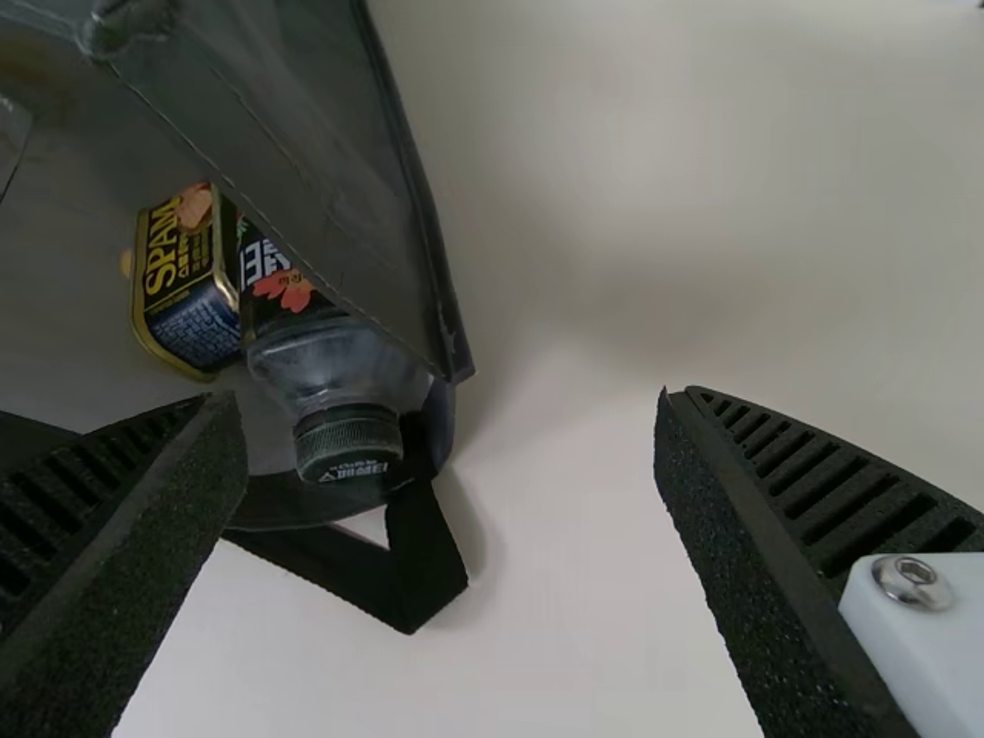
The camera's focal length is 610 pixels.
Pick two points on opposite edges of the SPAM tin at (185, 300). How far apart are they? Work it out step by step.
Physical size ~ 9.3 cm
Edges: (185, 189), (185, 374)
Size in pixels = 374 - 189 = 185 px
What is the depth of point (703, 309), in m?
0.237
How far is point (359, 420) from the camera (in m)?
0.222
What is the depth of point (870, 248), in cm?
22.1
